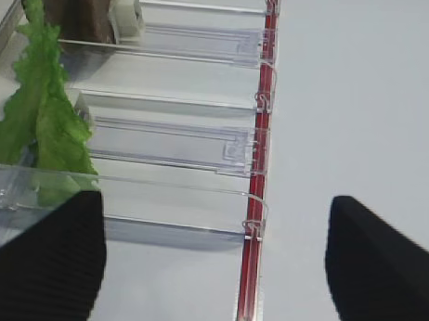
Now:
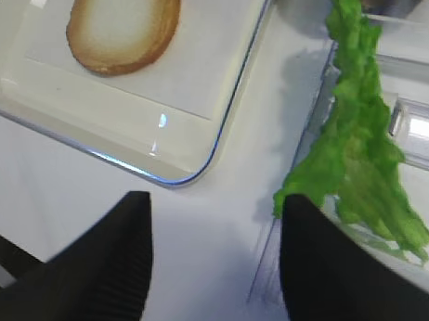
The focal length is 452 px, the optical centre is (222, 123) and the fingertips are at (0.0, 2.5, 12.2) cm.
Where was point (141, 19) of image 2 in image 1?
out of view
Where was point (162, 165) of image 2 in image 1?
out of view
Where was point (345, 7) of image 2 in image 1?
[35, 14]
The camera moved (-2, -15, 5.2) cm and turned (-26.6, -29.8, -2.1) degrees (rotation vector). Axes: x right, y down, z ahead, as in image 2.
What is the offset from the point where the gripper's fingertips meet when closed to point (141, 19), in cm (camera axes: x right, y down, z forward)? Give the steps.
In image 1: out of view, so can't triangulate
Depth by eye ≈ 32.9 cm
Right of the camera = (x - centre x) · depth / focal length = (141 - 222) · 32.9 / 452 = -5.9 cm
Down from the camera = (y - centre y) · depth / focal length = (19 - 123) · 32.9 / 452 = -7.6 cm
Offset = (right, down, depth) - fingertips = (-5.9, -7.6, 32.9) - (0.0, 2.5, 12.2) = (-5.9, -10.1, 20.7) cm
Would the fingertips close on that exact spot? no
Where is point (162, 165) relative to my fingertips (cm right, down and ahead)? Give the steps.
In image 1: out of view, so can't triangulate
Depth by eye ≈ 31.3 cm
Right of the camera = (x - centre x) · depth / focal length = (162 - 222) · 31.3 / 452 = -4.2 cm
Down from the camera = (y - centre y) · depth / focal length = (165 - 123) · 31.3 / 452 = 2.9 cm
Offset = (right, down, depth) - fingertips = (-4.2, 2.9, 31.3) - (0.0, 2.5, 12.2) = (-4.2, 0.4, 19.1) cm
Would the fingertips close on that exact spot? no
